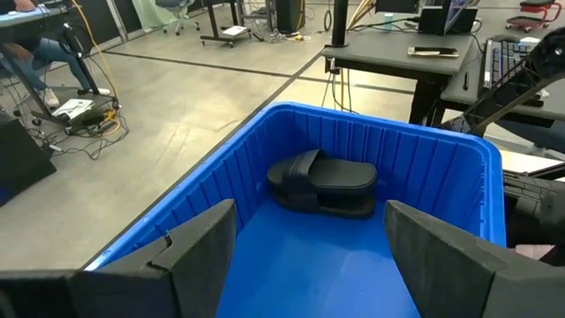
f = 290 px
1. Picture-wise, is the black slide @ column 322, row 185 up or down from the bin @ column 312, row 268?
Up.
2. Is the 7cm finger gap wide enough to fit the black slide? Reply YES or NO.
NO.
